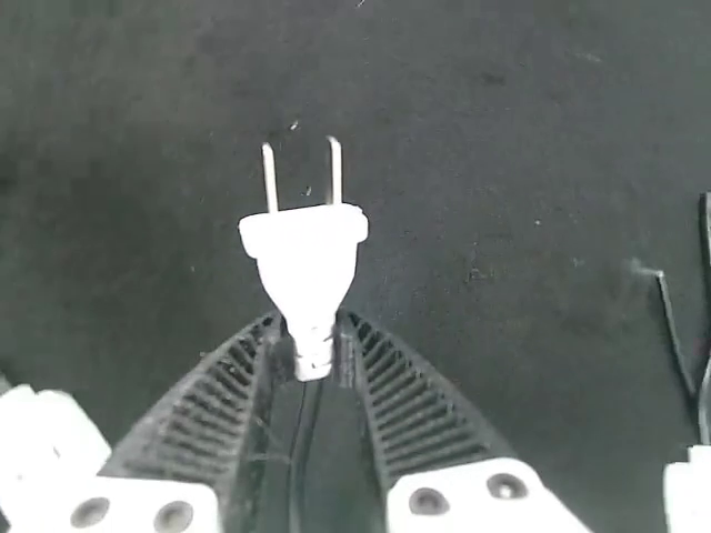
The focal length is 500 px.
What is the distance between the camera and the two-prong plug at (x=302, y=253)? A rough figure will do. Tell me briefly.
Maybe 112 mm.
If you measured straight from the two-prong plug at (x=302, y=253) to point (x=612, y=161) with a ruler, what would you get? A rough figure will do. Answer in a sentence.
I'd say 206 mm.
please estimate depth for point (x=168, y=29)
A rough figure will do. Tell me briefly.
Maybe 221 mm.
Farther one, point (x=132, y=359) or point (x=379, y=57)? Answer in a sentence.
The more distant is point (x=379, y=57).
Which is farther away in this picture, point (x=79, y=505) or point (x=117, y=17)? Answer in a sentence.
Point (x=117, y=17) is the more distant one.
Quick check: how far is point (x=558, y=317) from point (x=168, y=29)? A rough figure will do. Answer in a sentence.
My estimate is 214 mm.
